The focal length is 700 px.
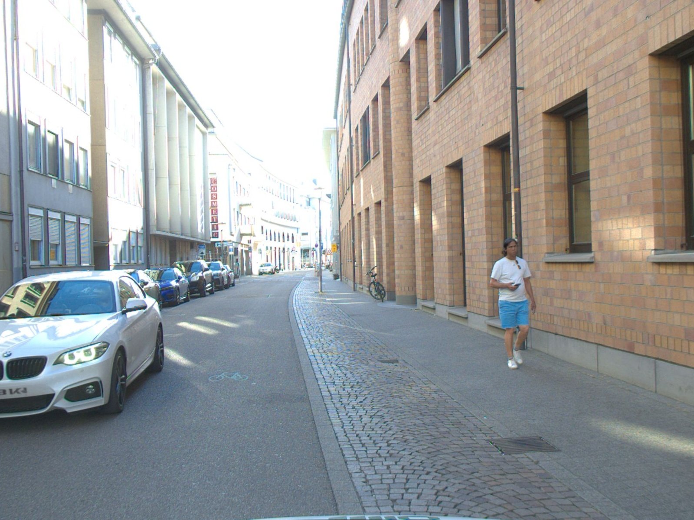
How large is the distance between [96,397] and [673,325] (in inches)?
233

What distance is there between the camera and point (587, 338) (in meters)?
9.31

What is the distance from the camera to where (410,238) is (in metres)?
21.9

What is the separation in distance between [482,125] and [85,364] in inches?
364

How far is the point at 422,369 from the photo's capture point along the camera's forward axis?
33.0ft

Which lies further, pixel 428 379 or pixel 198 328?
pixel 198 328

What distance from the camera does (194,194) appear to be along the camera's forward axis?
5063 cm

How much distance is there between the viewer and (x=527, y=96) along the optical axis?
1120 cm

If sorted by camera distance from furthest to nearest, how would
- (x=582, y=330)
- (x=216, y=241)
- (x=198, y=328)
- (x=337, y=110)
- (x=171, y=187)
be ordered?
(x=216, y=241)
(x=337, y=110)
(x=171, y=187)
(x=198, y=328)
(x=582, y=330)

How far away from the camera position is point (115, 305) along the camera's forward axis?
9081 millimetres

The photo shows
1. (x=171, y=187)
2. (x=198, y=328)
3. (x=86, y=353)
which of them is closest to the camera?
(x=86, y=353)

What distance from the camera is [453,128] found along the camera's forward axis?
51.7 feet

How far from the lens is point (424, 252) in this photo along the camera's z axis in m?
19.4

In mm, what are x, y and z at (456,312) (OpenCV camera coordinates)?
(2487, 1131, 15926)

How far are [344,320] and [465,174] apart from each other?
501cm

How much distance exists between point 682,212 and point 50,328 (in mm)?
6748

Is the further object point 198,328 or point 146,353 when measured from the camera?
point 198,328

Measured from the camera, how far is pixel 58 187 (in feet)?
74.4

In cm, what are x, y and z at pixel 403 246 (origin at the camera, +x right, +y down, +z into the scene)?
(177, -40, 2202)

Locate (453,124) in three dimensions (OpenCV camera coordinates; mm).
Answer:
(2399, -2918, 15750)

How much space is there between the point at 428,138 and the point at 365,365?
30.2 feet

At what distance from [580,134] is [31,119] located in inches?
643

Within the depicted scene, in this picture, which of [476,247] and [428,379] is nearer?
[428,379]
